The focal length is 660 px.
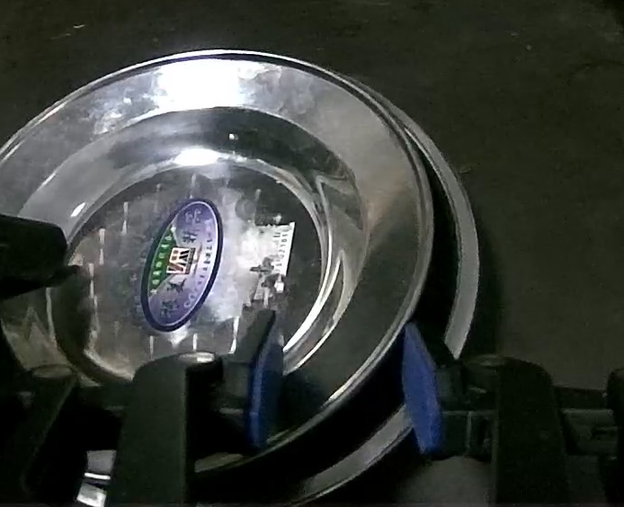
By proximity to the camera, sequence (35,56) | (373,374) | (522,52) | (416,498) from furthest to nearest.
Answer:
(35,56), (522,52), (416,498), (373,374)

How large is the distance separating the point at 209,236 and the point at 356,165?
51mm

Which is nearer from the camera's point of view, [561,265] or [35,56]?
[561,265]

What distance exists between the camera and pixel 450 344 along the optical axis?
166 millimetres

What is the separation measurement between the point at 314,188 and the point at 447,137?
8.0 centimetres

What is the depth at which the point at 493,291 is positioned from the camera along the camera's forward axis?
0.22 metres

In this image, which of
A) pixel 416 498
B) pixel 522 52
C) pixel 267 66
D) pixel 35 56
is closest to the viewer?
pixel 416 498

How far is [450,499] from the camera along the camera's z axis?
18.2cm

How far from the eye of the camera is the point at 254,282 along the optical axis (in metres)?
0.20

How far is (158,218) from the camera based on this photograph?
0.21m

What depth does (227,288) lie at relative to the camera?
196 millimetres

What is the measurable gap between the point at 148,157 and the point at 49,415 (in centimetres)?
15.2

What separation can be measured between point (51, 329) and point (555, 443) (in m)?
0.16

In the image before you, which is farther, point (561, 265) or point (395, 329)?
point (561, 265)

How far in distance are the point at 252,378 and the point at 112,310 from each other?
102 mm

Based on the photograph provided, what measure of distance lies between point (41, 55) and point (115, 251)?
0.532 feet

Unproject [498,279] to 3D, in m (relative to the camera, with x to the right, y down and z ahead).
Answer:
(0.064, 0.010, 0.222)

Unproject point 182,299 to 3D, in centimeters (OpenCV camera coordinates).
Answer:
(-3.8, 1.4, 19.6)

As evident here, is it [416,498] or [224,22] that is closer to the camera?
[416,498]

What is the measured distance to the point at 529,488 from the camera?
0.07 metres

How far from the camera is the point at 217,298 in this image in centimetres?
19.5

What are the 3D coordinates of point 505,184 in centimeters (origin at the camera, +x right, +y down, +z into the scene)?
(7.3, -2.5, 24.2)

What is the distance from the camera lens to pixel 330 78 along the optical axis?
205 mm
